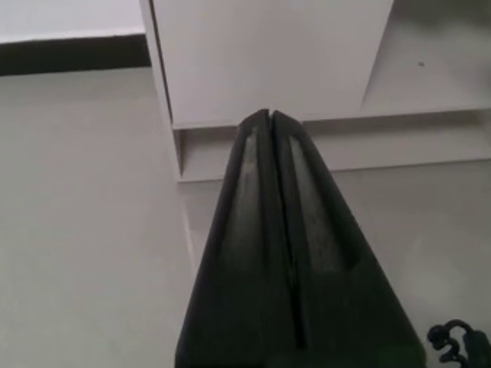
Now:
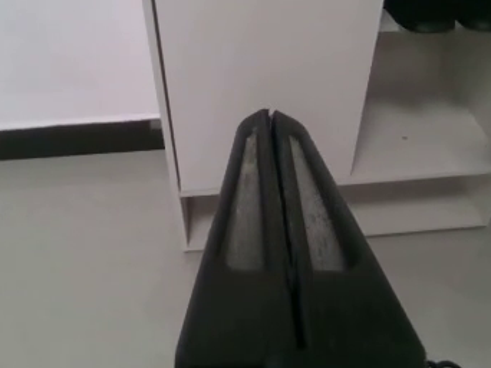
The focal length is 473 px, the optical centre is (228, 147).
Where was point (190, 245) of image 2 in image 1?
[184, 176]
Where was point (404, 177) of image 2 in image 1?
[418, 111]
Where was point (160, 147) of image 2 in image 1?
[146, 66]
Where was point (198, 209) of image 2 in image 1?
[193, 139]
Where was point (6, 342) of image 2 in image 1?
out of view
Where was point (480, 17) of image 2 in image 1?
out of view
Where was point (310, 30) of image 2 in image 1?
out of view
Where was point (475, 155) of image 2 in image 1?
out of view
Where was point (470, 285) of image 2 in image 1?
[474, 221]
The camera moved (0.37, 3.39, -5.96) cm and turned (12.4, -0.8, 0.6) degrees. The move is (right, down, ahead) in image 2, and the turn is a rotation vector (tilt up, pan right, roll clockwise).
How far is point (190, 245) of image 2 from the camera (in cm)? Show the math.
Same point in image 1: (184, 176)
Lens distortion: small
Corrected for the turn = (184, 176) rotated by (-12.4, 0.8, -0.6) degrees = (190, 282)
Shift in y = 282 - 245 = 37 px
Pixels from centre = 282 - 147 = 135 px
Depth = (focal length · move down - pixels from centre · move ahead) / shift = (473 · 3.39 - 135 · (-5.96)) / 37 = (1603.47 - (-804.6)) / 37 = 2408.07 / 37 = 65.1 cm
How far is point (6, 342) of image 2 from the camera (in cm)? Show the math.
Same point in image 1: out of view, so can't triangulate
Depth ≈ 56.7 cm
